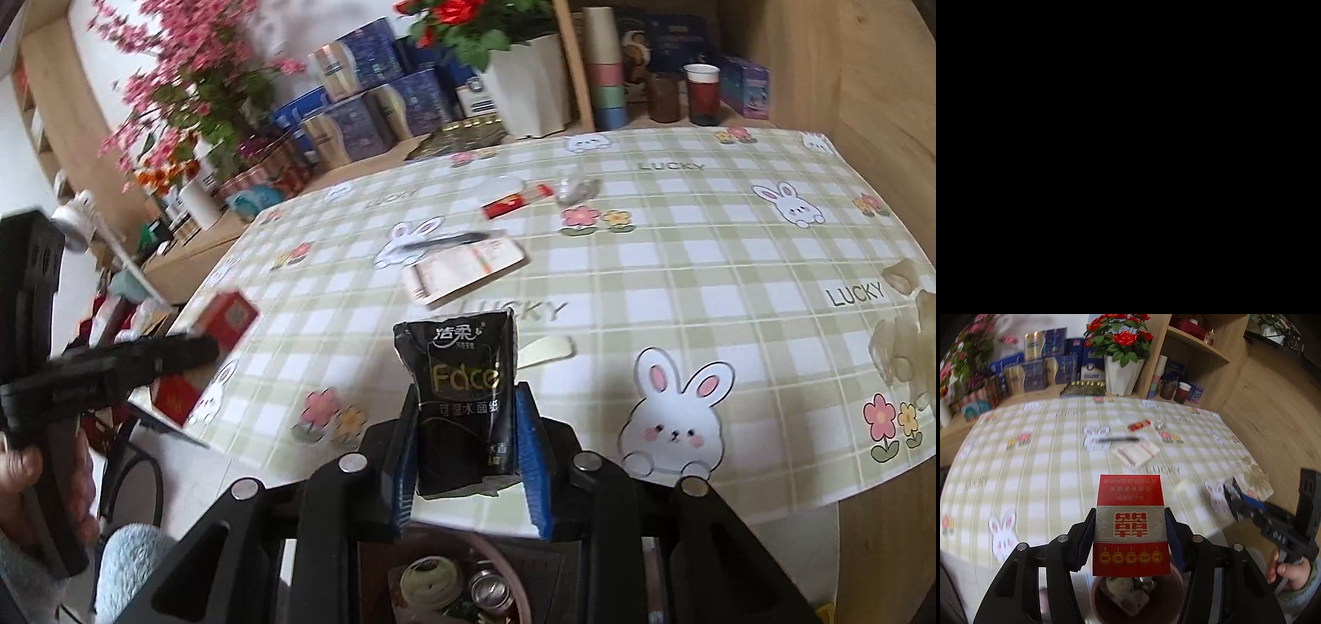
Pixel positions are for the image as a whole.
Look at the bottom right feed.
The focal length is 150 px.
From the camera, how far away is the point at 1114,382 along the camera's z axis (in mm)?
544

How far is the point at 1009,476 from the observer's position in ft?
0.790

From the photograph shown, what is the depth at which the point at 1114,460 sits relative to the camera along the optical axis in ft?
1.073

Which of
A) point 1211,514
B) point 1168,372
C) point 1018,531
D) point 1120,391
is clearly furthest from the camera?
point 1168,372

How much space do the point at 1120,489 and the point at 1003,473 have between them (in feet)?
0.988

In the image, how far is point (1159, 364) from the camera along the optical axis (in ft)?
1.666

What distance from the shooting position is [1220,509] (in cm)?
30.4

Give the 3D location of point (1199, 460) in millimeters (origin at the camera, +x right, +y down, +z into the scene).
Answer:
(203, -35, 395)

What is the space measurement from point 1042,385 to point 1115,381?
37.8 centimetres

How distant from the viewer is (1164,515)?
115mm

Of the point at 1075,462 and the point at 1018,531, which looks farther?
the point at 1075,462

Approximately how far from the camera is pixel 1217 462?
0.415 m

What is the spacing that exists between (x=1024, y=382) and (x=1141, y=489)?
79.5cm

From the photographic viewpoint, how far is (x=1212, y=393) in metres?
0.664

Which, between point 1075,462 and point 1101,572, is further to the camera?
point 1075,462

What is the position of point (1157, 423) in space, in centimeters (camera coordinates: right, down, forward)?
(9.1, -16.1, 46.1)

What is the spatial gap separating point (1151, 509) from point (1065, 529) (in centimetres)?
17.1
